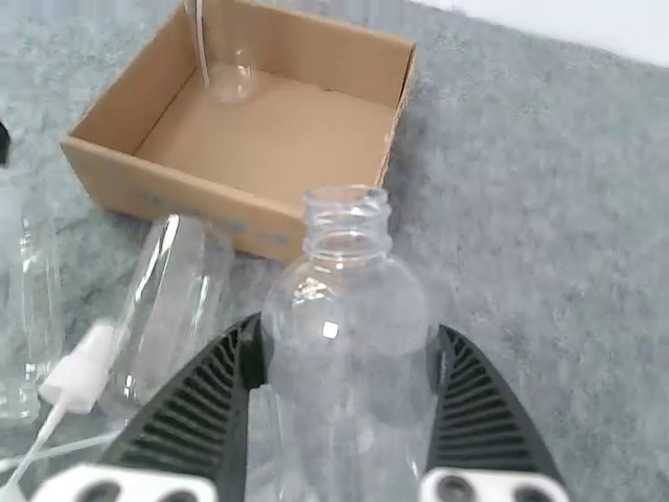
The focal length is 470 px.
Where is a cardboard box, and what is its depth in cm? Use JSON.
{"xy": [159, 149], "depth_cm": 31.5}
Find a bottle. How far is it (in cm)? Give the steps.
Location: (349, 329)
Edge pixels: (264, 347), (433, 341)
Size in the image = sqrt((433 - 264)^2 + (347 - 341)^2) = 169 px
Physical size: about 4.3 cm
Distance from the camera = focal length * physical size / size in the image = 470 * 4.3 / 169 = 12.0 cm
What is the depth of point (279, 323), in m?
0.12
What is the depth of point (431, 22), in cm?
41.5
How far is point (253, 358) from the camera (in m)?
0.12
